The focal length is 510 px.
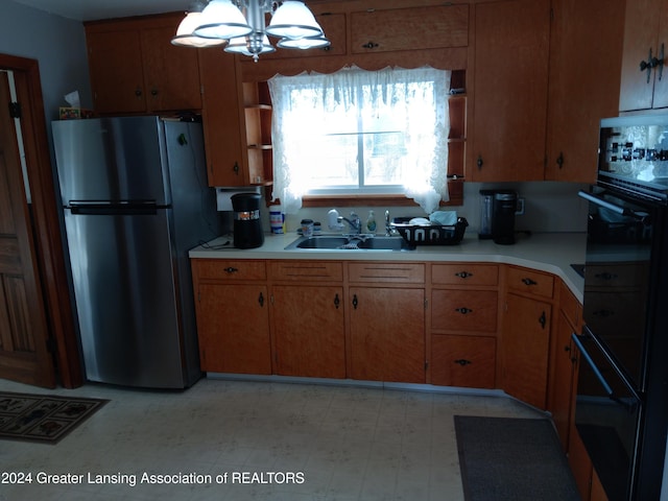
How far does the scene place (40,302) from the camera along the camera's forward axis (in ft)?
10.4

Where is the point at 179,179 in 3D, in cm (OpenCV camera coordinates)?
(-91, -42, 299)

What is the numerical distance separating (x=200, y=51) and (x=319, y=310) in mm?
1740

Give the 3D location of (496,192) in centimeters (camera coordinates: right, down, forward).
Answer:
(99, -35, 311)

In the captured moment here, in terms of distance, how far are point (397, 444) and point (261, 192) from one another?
188 cm

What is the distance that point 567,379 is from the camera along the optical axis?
2.23 m

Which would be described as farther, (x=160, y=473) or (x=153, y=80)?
(x=153, y=80)

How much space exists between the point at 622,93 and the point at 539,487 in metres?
1.64

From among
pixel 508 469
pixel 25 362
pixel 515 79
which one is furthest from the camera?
pixel 25 362

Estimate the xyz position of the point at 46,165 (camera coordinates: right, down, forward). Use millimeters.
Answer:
(-1695, -501, 3008)

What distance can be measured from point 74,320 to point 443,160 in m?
2.55

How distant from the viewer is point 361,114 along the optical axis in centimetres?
331

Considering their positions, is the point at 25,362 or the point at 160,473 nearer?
the point at 160,473

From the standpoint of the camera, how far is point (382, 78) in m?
3.18

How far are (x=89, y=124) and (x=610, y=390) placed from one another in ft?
9.23

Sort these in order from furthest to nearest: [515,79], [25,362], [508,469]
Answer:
1. [25,362]
2. [515,79]
3. [508,469]

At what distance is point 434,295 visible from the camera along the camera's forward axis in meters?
2.89

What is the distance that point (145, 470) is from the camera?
7.96ft

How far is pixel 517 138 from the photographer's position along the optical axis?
2.88 metres

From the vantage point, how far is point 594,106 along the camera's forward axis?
91.7 inches

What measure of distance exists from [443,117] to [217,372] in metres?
2.15

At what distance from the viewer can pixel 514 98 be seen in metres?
2.83
